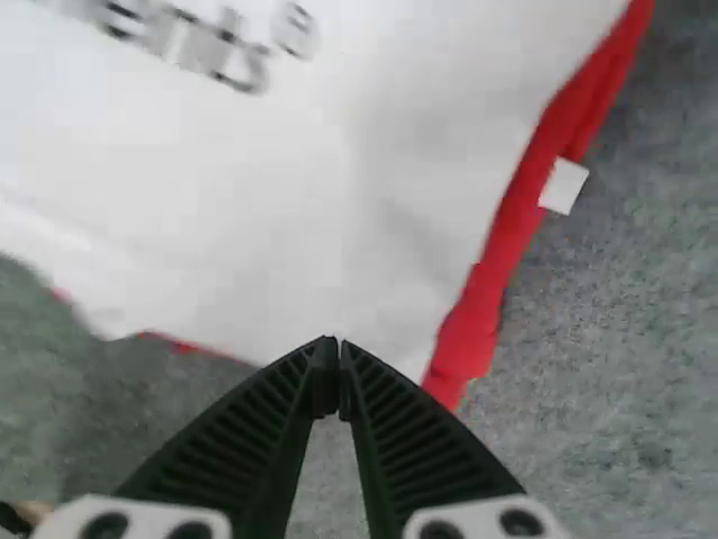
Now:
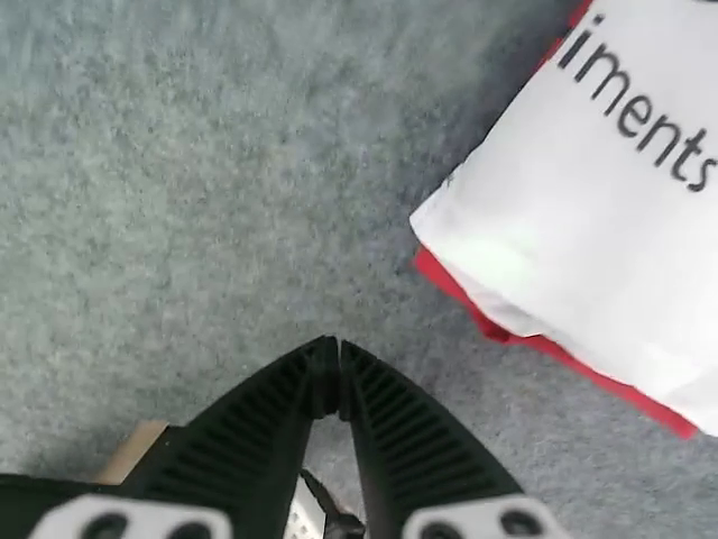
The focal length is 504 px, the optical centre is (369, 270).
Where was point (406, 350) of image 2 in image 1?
[145, 379]
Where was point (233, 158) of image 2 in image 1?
out of view
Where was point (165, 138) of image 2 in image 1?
out of view
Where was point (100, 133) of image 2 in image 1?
out of view
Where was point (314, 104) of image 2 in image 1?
out of view
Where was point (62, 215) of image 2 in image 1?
out of view
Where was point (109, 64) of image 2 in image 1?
out of view
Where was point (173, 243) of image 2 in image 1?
out of view
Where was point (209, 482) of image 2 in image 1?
on the gripper
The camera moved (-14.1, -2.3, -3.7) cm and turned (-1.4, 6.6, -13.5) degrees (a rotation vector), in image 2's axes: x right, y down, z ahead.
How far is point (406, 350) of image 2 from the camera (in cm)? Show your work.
Same point in image 1: (145, 379)
Lens distortion: small
Without the rotation = (145, 379) rotated by (1.4, -6.6, 13.5) degrees = (53, 307)
Disparity in x = 53 - 406 = -353 px
Pixels from centre = 53 - 369 = -316 px
Depth = (focal length * move right - pixels from centre * move ahead) / disparity = (504 * (-14.1) - (-316) * (-3.7)) / (-353) = (-7106.4 - 1169.2) / (-353) = -8275.6 / (-353) = 23.4 cm
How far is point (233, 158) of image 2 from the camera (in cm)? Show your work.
Same point in image 1: out of view, so can't triangulate
Estimated depth ~ 19.9 cm
